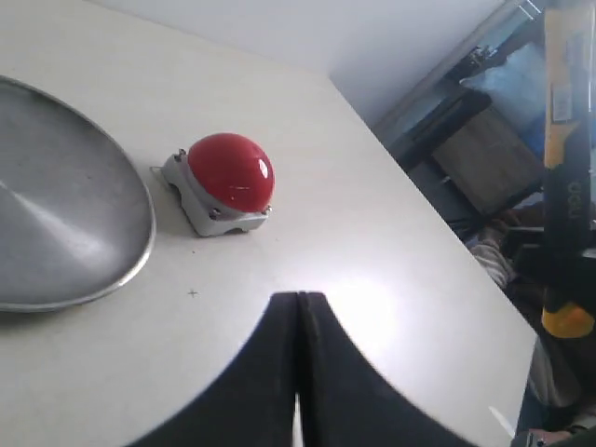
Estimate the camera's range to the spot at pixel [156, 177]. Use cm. 44 centimetres.
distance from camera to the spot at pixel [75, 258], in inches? 13 inches.
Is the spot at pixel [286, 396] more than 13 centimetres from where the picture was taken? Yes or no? No.
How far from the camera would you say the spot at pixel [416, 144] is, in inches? 93 inches.
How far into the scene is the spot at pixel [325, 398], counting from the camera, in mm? 71 millimetres.
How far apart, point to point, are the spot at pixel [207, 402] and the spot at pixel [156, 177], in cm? 39 centimetres.
